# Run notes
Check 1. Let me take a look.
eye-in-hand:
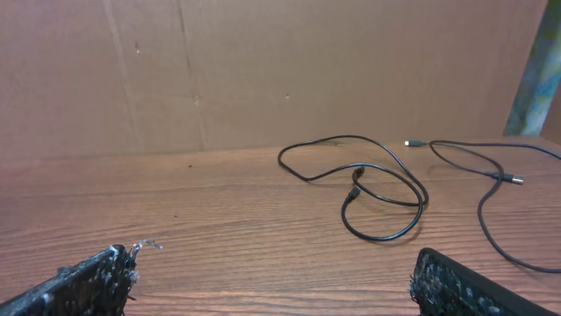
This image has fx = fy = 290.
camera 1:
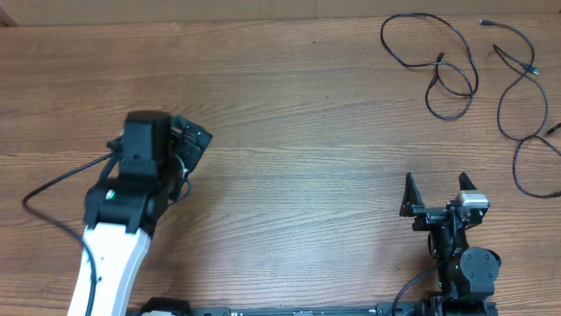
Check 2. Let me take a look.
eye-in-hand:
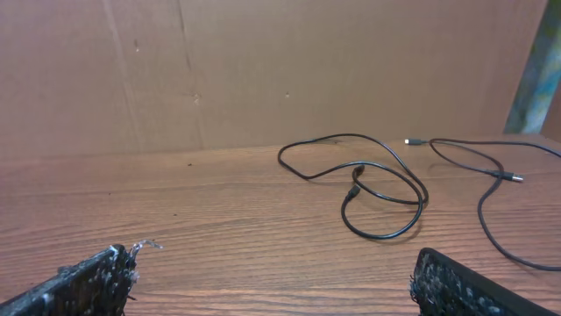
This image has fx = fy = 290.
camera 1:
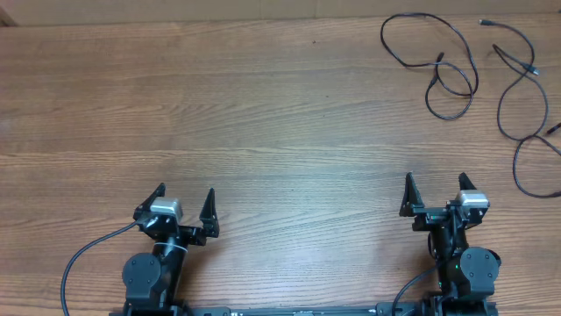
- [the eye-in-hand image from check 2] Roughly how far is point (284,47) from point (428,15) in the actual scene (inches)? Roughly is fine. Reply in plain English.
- Around 11 inches.
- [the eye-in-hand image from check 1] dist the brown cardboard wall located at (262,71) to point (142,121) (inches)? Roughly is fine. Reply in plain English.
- The distance is about 11 inches.
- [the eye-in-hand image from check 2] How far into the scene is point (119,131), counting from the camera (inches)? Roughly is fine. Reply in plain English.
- Looks like 25 inches.
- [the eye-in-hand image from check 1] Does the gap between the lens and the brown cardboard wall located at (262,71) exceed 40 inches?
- no
